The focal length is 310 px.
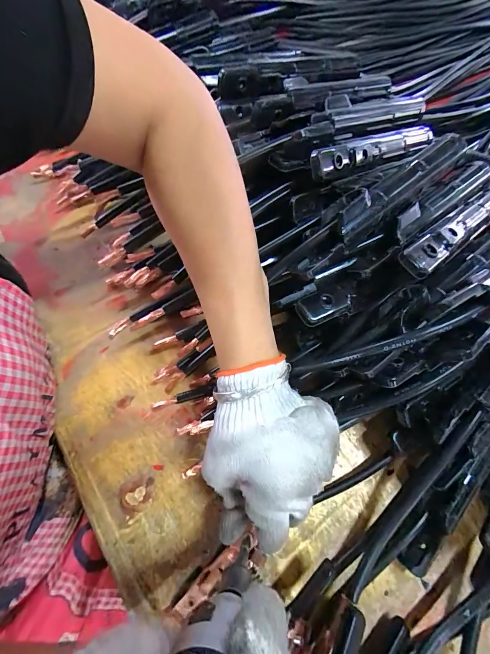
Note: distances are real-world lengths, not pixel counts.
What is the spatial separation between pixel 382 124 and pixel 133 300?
0.313 meters

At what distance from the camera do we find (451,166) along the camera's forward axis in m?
0.271

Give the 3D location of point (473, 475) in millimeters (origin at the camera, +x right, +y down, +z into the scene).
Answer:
(197, 128, 266)

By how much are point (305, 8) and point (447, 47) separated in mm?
264

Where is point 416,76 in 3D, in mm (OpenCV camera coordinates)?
(290, -423, 517)

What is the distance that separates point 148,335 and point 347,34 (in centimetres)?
67.1

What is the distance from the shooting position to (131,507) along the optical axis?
273mm

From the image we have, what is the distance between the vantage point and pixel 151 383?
1.038ft

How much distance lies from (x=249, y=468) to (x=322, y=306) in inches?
5.19

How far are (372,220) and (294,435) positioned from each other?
0.173m

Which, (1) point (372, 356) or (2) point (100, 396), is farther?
(2) point (100, 396)

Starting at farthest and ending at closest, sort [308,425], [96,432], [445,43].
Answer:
[445,43], [96,432], [308,425]

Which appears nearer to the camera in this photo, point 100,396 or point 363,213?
point 363,213

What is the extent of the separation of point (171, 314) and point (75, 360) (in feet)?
0.354

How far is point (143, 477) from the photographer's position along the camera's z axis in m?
0.283

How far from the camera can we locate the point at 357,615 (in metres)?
0.207

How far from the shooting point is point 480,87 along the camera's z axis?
51.7 cm

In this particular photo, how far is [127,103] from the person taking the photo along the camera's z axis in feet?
0.595

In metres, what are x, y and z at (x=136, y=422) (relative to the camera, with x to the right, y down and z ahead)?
(-0.104, 0.092, 0.300)

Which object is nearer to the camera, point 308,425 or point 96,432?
point 308,425

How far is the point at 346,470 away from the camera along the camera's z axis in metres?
0.293

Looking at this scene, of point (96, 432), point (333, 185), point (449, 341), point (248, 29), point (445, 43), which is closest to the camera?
point (449, 341)

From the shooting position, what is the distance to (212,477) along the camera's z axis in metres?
0.220
